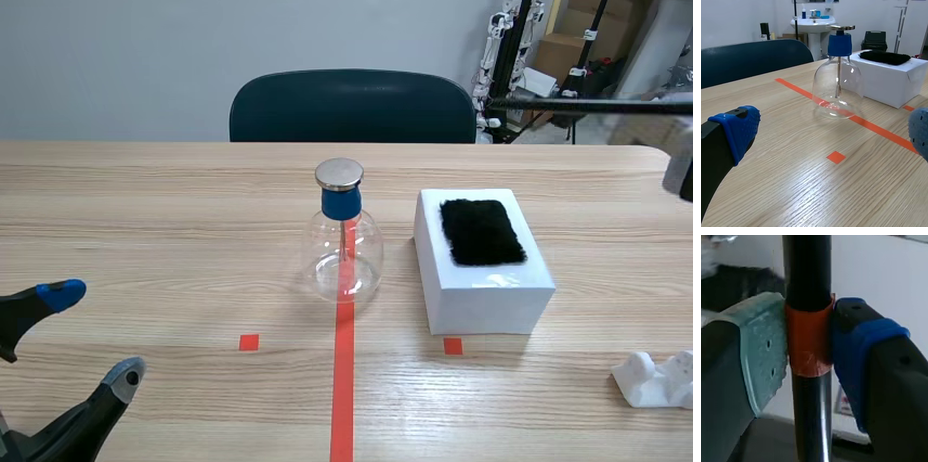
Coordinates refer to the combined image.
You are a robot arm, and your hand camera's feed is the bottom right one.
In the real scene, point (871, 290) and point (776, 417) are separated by 96cm, point to point.
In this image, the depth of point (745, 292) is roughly 205cm.
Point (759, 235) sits 232cm from the camera.
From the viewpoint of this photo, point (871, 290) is 230cm away.
